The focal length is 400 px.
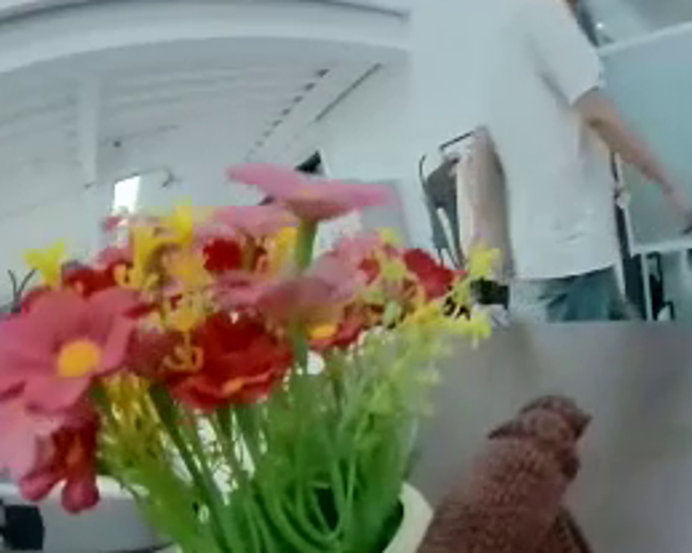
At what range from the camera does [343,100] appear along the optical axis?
11.690 ft

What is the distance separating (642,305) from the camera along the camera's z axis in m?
2.165

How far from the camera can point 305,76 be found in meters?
3.500

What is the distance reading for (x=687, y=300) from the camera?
1912 millimetres

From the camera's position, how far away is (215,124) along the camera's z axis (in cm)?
388.1

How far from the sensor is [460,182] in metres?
2.200

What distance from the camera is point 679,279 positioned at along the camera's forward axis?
1.938m
